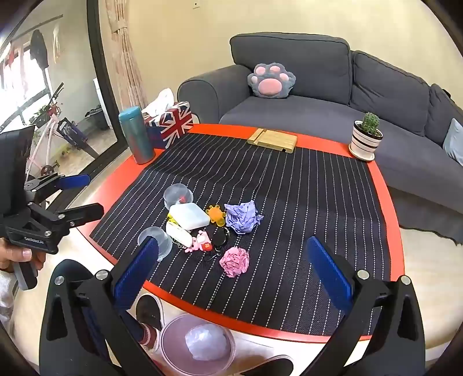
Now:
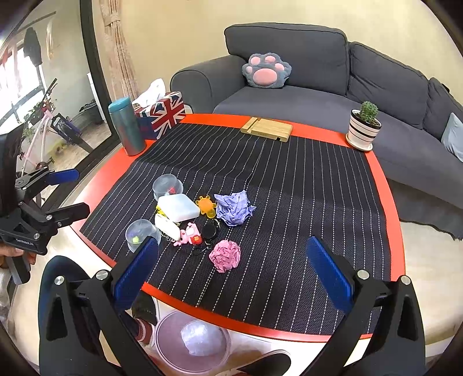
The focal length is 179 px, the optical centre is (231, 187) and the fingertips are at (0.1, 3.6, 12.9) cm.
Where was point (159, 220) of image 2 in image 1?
[170, 228]
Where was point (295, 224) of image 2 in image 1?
[300, 233]
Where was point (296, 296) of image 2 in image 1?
[301, 299]
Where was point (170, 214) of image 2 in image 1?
[182, 222]
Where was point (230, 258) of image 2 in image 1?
[240, 264]
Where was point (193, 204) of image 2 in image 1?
[204, 213]
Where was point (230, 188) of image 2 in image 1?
[238, 198]
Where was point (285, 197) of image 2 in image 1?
[290, 207]
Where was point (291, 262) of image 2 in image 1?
[296, 268]
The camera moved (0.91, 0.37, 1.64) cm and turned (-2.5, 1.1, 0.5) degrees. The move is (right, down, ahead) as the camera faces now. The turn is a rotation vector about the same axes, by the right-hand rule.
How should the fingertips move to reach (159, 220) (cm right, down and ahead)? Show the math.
In image 1: (170, 228)
Lens distortion: small
Without the rotation = (170, 228) rotated by (2.5, -1.1, -0.5) degrees = (167, 221)
Parallax in x = 167 - 159 = 8 px, too small to triangulate
Estimated depth ≈ 26.7 cm
Right of the camera ≈ -11.6 cm
Down from the camera ≈ 5.3 cm
From the fingertips = (right, down, depth) - fingertips = (-11.6, 5.3, 26.7) - (0.1, 3.6, 12.9) = (-11.7, 1.7, 13.8) cm
Between the fingers? no
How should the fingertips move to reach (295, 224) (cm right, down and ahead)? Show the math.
In image 1: (300, 233)
Lens distortion: small
Without the rotation = (300, 233) rotated by (2.5, -1.1, -0.5) degrees = (296, 224)
Parallax in x = 296 - 295 = 1 px, too small to triangulate
Estimated depth ≈ 26.4 cm
Right of the camera ≈ 10.2 cm
Down from the camera ≈ 5.9 cm
From the fingertips = (right, down, depth) - fingertips = (10.2, 5.9, 26.4) - (0.1, 3.6, 12.9) = (10.1, 2.3, 13.5) cm
Between the fingers? no
